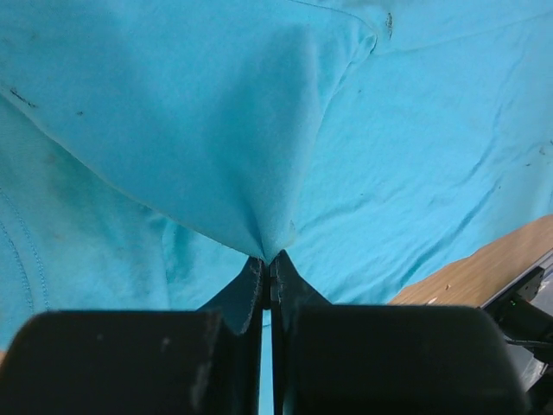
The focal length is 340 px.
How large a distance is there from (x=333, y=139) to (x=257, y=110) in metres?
0.069

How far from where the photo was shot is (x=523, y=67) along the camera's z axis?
307mm

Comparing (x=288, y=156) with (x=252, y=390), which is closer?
(x=252, y=390)

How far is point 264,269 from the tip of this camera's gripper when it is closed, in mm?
35

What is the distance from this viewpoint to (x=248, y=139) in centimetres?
17.9

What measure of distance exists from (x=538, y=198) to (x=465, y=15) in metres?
0.319

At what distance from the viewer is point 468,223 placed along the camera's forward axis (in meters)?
0.372

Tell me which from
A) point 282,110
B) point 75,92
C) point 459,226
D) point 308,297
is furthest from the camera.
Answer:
point 459,226

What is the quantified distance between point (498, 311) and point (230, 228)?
527mm

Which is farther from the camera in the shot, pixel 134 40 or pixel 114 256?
pixel 114 256

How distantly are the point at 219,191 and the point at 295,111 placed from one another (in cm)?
6.1

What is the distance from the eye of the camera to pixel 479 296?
19.05 inches

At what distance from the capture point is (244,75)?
0.170m

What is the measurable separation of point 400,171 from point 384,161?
0.082 feet

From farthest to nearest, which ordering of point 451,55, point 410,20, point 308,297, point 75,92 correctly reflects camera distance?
point 451,55
point 410,20
point 75,92
point 308,297

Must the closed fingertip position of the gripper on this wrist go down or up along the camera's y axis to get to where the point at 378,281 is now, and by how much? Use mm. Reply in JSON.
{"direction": "down", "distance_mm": 51}

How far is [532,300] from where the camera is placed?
0.606m

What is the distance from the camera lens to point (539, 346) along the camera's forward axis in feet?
1.535

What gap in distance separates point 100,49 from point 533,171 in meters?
0.468

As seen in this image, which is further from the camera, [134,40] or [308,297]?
[134,40]

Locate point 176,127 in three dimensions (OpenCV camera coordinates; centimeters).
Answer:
(-4.9, -3.9, 16.3)

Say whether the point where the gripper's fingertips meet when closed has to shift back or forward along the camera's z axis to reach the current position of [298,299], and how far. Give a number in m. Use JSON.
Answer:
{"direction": "back", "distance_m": 0.062}

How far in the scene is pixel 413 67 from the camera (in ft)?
0.782

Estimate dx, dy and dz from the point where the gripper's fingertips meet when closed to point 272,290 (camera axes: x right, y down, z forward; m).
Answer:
(0.002, 0.005, -0.054)

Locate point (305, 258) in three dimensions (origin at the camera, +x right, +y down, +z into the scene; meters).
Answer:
(0.022, 0.037, 0.262)

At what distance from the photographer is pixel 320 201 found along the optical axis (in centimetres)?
24.5

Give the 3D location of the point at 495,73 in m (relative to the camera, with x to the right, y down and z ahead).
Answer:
(0.188, -0.118, 0.289)
